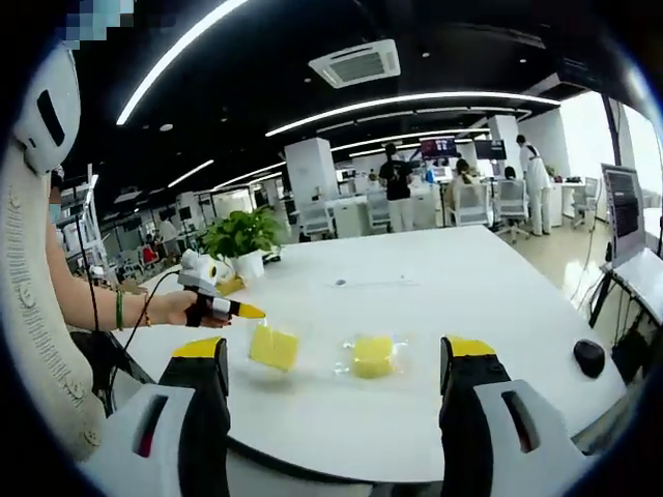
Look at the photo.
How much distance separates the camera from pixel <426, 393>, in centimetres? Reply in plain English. The range from the camera to pixel <426, 393> is 27.6 cm.
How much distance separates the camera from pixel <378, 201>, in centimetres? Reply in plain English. The range from the camera to pixel <378, 201> is 348.0 cm.
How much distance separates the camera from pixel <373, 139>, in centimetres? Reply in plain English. The range from the camera to pixel <373, 139> is 607.5 cm.
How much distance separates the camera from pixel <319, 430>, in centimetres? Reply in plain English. The range from the camera to pixel <319, 430> is 25.1 cm.
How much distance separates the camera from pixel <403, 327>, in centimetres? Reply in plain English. The range from the camera to pixel <403, 327> is 46.6 cm.
